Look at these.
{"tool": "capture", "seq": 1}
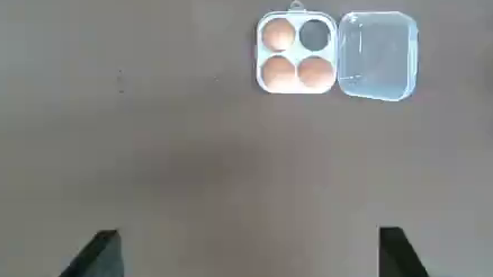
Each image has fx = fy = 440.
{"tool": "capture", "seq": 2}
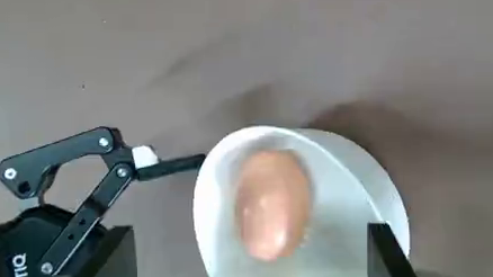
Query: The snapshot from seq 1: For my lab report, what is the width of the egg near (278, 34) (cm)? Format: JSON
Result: {"result_cm": 3.9}
